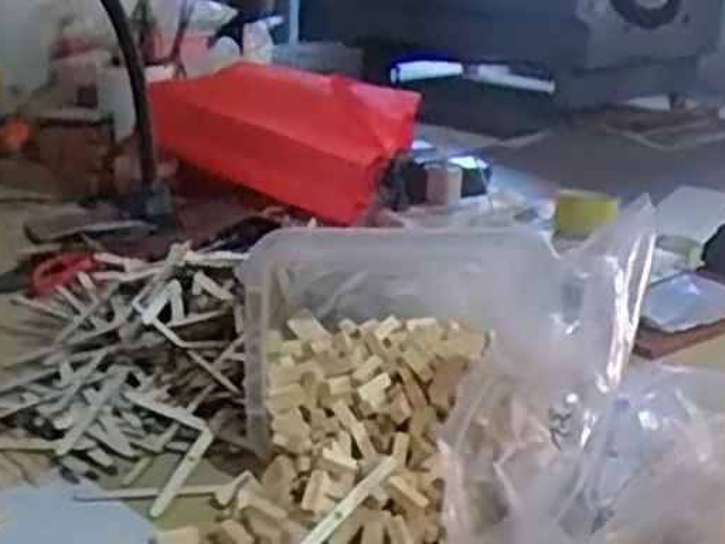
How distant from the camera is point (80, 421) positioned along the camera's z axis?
2.547 feet

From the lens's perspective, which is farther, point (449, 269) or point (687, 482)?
point (449, 269)

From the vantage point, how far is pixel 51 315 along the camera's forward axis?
95.2 centimetres

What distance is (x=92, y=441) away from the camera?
2.493ft

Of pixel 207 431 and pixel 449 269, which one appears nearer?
pixel 207 431

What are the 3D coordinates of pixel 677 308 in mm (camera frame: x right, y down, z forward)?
(349, 40, 1127)

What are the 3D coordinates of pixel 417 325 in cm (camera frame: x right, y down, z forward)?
(4.5, 4.4, 84.1)

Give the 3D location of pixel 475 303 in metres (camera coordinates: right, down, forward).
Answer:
(0.113, 0.032, 1.024)

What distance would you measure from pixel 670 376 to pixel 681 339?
0.44 m

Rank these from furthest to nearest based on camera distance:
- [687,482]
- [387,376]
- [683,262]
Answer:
[683,262]
[387,376]
[687,482]

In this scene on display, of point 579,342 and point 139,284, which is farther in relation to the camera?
point 139,284

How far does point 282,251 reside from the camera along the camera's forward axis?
83.1 centimetres

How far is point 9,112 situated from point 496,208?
2.373 feet

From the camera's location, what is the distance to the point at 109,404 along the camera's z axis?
81.0cm

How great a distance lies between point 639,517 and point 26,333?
0.59m

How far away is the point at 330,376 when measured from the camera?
30.62 inches

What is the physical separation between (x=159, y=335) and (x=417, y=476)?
27.6cm

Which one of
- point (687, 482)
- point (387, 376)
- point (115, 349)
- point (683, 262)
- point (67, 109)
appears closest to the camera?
point (687, 482)

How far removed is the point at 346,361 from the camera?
79.2 cm

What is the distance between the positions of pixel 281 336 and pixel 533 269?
0.31 m

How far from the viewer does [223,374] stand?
2.803 ft

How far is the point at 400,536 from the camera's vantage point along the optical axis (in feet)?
2.22

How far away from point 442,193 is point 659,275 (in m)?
0.40
